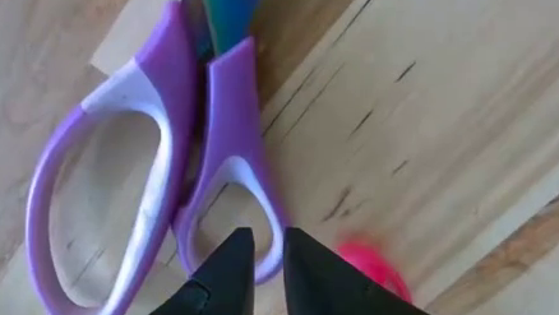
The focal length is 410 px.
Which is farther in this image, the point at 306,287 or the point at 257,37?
the point at 257,37

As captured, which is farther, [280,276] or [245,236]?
[280,276]

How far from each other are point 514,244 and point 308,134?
0.265 feet

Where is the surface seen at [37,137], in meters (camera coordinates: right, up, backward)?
(-0.068, 0.006, -0.111)

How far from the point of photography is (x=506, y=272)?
0.481ft

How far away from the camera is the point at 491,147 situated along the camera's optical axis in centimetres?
12.9

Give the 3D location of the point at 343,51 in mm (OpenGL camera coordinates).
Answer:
(17, 28, -113)

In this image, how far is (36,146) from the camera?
11.1 cm

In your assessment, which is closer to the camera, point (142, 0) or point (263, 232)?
point (142, 0)

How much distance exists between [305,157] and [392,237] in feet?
0.135

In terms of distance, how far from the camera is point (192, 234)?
0.368ft

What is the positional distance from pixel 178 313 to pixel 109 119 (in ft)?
0.207

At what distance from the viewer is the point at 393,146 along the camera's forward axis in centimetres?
12.5

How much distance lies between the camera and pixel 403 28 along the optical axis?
11.3 centimetres

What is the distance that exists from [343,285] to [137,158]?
0.066m

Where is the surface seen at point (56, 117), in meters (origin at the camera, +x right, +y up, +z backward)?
(-0.062, 0.011, -0.109)

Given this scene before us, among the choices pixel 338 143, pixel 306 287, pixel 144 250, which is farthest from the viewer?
pixel 338 143

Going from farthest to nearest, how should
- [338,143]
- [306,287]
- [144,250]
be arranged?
[338,143], [144,250], [306,287]

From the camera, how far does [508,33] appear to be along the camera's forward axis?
11.7 cm

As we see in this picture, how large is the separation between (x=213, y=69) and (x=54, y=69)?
0.048m

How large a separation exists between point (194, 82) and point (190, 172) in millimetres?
23

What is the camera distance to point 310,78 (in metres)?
0.114

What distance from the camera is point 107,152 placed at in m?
0.109
